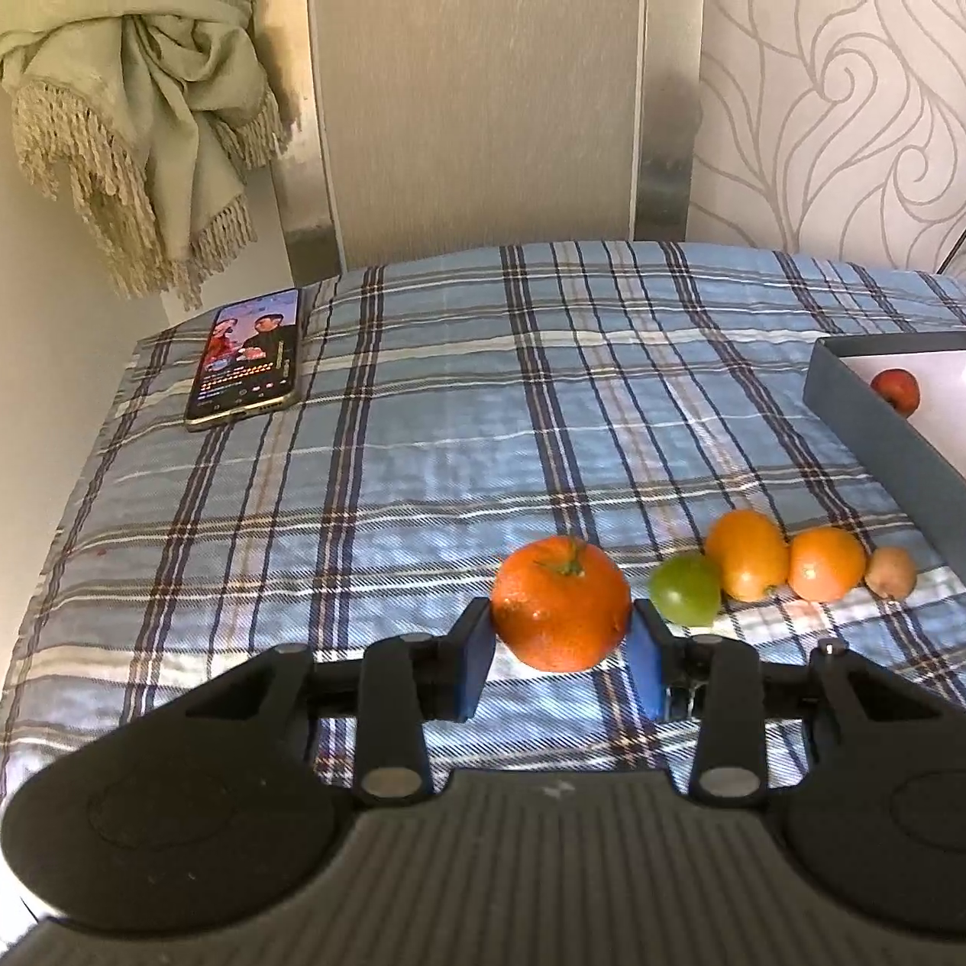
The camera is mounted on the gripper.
The breadth of the orange tangerine is about 3.6 cm.
Between the green fruit at <685, 588> and the orange tangerine, the object deeper in the scene is the green fruit.
In the real scene, the small brown fruit at <892, 573> and the phone at <247, 358> are separated by 39.5 cm, point to point.
Of the two, the small brown fruit at <892, 573> and the fringed cloth, the farther is the fringed cloth.
